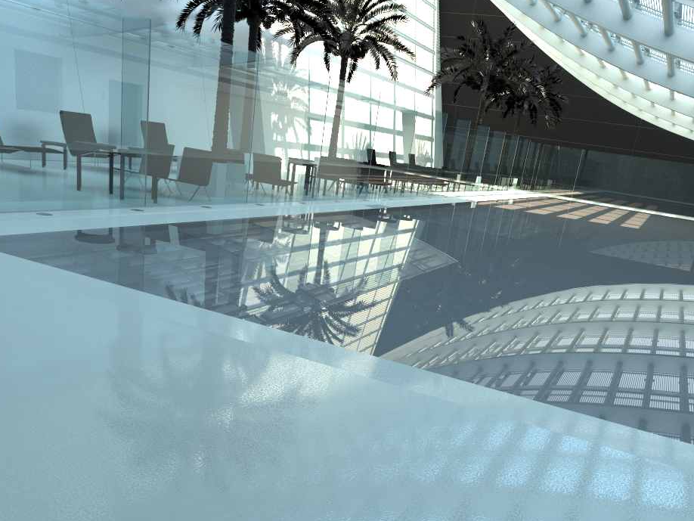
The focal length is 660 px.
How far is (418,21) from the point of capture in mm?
39390

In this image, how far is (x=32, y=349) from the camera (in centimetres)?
394

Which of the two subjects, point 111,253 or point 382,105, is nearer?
point 111,253

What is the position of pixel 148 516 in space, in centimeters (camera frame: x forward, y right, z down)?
(237, -76, 96)

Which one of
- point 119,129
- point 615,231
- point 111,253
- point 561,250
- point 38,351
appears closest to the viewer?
point 38,351

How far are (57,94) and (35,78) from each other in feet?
1.18

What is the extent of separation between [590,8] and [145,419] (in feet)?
51.4

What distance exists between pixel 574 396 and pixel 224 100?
917 cm

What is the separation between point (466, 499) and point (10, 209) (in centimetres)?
762

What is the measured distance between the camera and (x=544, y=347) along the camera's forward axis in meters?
5.82

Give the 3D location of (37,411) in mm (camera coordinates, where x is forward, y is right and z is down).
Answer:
(3123, -1507, 726)

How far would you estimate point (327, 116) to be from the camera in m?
15.6

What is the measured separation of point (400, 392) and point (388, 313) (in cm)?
221

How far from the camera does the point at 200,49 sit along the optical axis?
11.4m

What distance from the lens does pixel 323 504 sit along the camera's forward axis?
2.62 m

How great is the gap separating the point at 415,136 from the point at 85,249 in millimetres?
14824

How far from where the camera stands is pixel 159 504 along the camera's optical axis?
2.46 m

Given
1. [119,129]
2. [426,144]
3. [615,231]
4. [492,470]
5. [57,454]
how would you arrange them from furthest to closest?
[426,144] > [615,231] > [119,129] > [492,470] > [57,454]

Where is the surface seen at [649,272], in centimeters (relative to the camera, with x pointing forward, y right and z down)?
(1191, 537, 23)

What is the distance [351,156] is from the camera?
1707 centimetres

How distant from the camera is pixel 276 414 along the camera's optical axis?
11.4 ft

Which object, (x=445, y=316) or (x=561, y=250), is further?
(x=561, y=250)
